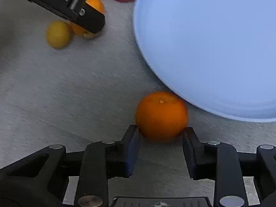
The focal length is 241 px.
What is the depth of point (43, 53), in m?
0.229
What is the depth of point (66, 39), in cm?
21.9
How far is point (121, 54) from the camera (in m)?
0.220
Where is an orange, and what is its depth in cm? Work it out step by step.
Location: (162, 116)
Edge pixels: (135, 116), (188, 116)
Size in the image = 188 - 135 = 53 px
Real size ≈ 3.2 cm
Depth = focal length × real size / size in the image = 241 × 3.2 / 53 = 14.6 cm
